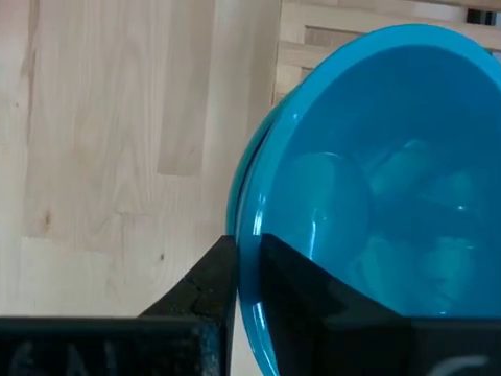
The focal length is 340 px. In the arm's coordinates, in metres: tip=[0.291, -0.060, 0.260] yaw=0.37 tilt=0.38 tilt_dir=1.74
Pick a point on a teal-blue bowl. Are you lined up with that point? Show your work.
Teal-blue bowl: pixel (399, 188)
Spot straight below the gripper: (202, 208)
Gap right in the picture ≈ 0.087 m
Gap up in the picture ≈ 0.020 m
Picture right, in the arm's axes = (cos(yaw), sin(yaw)) = (cos(0.37), sin(0.37)) = (0.932, 0.362)
Picture up, in the arm's axes = (-sin(yaw), cos(yaw)) = (-0.362, 0.932)
Move = gap right · picture right + gap up · picture up = 0.087 · (0.932, 0.362) + 0.020 · (-0.362, 0.932) = (0.074, 0.050) m
Goal = tip + move = (0.291, -0.060) + (0.074, 0.050) = (0.365, -0.010) m
Length of the move = √(0.074² + 0.050²) = 0.089 m
Lined up (within 0.02 m)? 0.089 ≥ 0.02, so no
